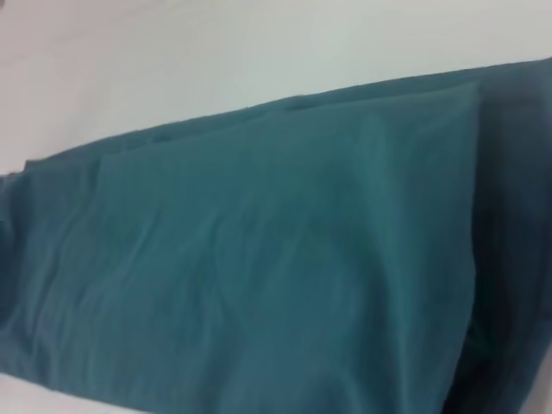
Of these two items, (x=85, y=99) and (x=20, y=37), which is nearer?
(x=85, y=99)

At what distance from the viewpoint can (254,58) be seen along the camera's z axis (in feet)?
1.364

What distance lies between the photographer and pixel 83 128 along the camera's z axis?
0.548 meters

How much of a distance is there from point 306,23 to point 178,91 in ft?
0.444

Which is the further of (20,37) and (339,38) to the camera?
(20,37)

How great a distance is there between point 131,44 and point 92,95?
0.069 m

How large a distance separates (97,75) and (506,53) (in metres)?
0.448

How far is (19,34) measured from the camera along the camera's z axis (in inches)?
31.95

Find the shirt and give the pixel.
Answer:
[260,260]

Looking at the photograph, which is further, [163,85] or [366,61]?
[163,85]

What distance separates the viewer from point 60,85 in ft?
2.082

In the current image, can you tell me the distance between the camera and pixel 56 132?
591mm

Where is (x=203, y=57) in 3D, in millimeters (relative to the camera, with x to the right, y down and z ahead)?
(-69, -135, 464)

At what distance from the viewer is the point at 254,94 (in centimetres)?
39.5

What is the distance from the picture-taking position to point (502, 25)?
286mm

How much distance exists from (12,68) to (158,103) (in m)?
0.419

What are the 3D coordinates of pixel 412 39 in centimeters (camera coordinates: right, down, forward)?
(8.1, -10.5, 32.4)

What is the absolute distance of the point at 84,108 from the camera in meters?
0.570
